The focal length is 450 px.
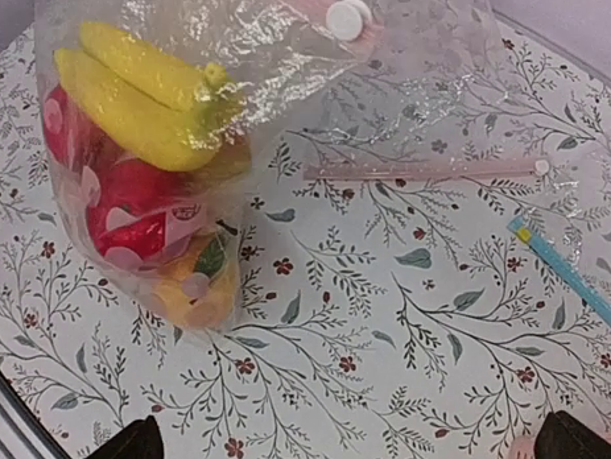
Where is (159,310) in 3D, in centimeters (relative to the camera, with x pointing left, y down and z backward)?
(11.4, 6.3, -33.5)

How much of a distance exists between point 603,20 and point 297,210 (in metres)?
0.442

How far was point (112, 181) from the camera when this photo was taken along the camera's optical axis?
0.259 m

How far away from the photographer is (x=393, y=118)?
0.459 meters

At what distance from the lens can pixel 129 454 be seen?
83mm

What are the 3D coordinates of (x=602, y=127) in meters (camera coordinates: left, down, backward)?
(-0.352, -0.121, -0.445)

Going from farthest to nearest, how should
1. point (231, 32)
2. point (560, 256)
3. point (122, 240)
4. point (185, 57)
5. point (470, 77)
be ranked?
point (470, 77)
point (560, 256)
point (122, 240)
point (185, 57)
point (231, 32)

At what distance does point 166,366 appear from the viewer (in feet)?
1.249

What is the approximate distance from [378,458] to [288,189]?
0.261m

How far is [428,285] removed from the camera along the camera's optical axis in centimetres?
39.4

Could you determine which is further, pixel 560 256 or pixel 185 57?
pixel 560 256

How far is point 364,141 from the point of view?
451mm

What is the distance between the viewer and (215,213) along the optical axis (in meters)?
0.288

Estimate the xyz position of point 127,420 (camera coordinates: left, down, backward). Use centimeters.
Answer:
(16.4, 17.2, -36.4)

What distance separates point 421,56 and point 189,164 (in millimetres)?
361

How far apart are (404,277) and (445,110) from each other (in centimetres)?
19.4

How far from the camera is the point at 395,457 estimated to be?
0.342 meters

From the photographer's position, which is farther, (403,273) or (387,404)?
(403,273)

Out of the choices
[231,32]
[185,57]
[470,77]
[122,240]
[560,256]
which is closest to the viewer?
[231,32]

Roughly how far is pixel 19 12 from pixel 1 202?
356 mm

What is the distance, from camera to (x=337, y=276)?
1.319 ft

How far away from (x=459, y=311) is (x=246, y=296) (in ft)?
0.632

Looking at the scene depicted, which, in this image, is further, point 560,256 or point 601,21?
point 601,21
